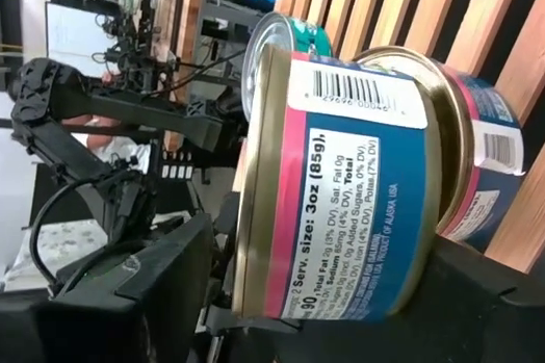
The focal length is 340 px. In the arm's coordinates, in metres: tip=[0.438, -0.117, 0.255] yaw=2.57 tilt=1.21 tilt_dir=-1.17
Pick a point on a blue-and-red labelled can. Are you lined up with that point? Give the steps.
Blue-and-red labelled can: pixel (478, 127)
Going straight down, the gripper lands at: (479, 234)
Gap right in the picture ≈ 0.028 m
Gap up in the picture ≈ 0.034 m
Picture right, in the arm's axes = (cos(yaw), sin(yaw)) = (cos(2.57), sin(2.57)) = (-0.841, 0.541)
Picture up, in the arm's axes = (-sin(yaw), cos(yaw)) = (-0.541, -0.841)
Move = gap right × picture right + gap up × picture up = 0.028 × (-0.841, 0.541) + 0.034 × (-0.541, -0.841) = (-0.042, -0.013) m
Target = tip + move = (0.438, -0.117) + (-0.042, -0.013) = (0.396, -0.130) m
Length of the move = √((-0.042)² + (-0.013)²) = 0.044 m
Lined up (within 0.02 m)? 0.044 ≥ 0.02, so no
